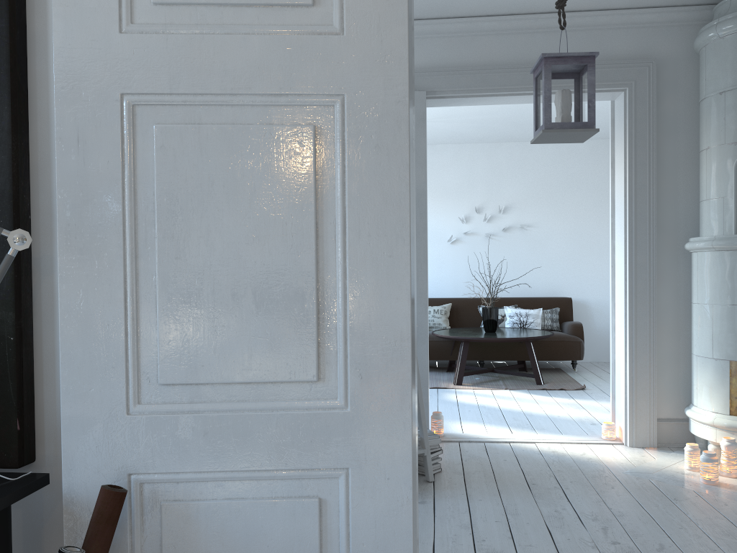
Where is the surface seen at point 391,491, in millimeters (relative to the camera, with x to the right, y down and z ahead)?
(45, 394, 1239)

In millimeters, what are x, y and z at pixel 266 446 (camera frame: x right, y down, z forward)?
(-195, 304, 1224)

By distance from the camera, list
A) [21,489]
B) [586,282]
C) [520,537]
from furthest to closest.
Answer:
[586,282], [520,537], [21,489]

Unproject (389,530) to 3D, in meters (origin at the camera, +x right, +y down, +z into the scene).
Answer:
(0.04, 0.47, 1.24)

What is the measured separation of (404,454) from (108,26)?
986mm

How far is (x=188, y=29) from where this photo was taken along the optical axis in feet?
3.94

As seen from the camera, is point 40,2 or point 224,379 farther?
point 40,2

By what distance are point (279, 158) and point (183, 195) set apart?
0.19 meters

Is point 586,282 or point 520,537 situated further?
point 586,282

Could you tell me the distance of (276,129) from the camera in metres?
1.21

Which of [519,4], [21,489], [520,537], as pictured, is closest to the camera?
[21,489]

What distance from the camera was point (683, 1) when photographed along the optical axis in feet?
12.9

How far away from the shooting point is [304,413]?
4.03 feet

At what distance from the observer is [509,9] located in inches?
159

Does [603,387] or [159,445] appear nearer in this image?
[159,445]

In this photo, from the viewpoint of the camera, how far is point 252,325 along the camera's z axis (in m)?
1.22

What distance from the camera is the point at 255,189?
3.98ft

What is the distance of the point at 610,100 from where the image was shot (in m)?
4.36

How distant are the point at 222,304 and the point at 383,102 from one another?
493 mm

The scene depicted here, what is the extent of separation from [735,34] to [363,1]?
332 cm

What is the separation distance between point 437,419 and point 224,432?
11.0 ft

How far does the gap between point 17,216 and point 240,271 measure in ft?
1.73

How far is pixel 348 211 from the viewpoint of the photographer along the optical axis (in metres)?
1.22
